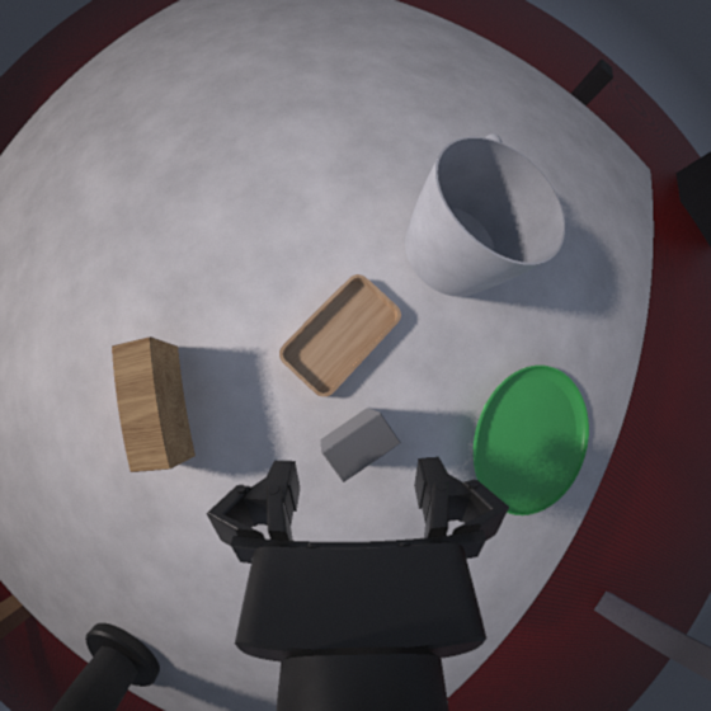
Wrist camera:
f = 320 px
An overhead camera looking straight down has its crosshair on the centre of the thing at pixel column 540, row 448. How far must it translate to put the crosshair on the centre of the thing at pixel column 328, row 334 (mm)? About 196 mm.
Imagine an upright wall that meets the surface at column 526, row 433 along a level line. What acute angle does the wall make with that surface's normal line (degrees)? About 0 deg.
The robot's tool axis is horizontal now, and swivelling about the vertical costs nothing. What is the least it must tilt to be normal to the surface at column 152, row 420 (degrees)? About 88 deg.
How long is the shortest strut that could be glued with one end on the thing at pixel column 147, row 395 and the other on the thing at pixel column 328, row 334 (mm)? About 82 mm.
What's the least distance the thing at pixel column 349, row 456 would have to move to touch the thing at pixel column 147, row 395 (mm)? About 100 mm.
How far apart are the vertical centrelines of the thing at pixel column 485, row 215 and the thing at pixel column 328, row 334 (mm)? About 126 mm.
